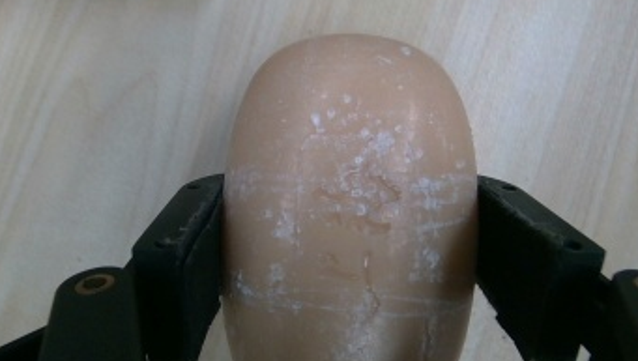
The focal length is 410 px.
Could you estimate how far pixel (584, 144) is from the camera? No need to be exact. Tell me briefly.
Looking through the camera, pixel (584, 144) is about 14 centimeters away.
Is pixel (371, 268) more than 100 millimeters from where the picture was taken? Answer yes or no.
no
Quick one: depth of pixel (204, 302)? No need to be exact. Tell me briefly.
Pixel (204, 302) has a depth from the camera of 8 centimeters.
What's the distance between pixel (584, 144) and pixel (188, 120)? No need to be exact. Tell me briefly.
Pixel (584, 144) and pixel (188, 120) are 13 centimeters apart.
